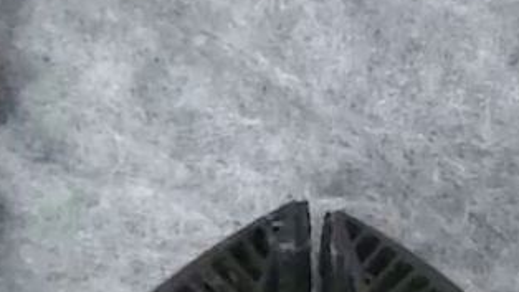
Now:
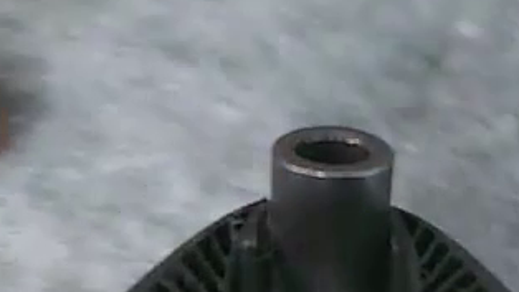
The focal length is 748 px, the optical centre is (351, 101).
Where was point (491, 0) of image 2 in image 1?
out of view
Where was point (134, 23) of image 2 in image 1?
out of view
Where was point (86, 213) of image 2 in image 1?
[390, 41]
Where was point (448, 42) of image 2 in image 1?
out of view
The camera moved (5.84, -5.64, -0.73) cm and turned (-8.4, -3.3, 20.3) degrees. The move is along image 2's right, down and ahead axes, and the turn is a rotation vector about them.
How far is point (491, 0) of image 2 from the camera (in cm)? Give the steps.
Match in image 1: out of view, so can't triangulate
Depth ≈ 14.7 cm
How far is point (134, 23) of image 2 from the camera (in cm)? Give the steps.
Match in image 1: out of view, so can't triangulate
Depth ≈ 14.5 cm
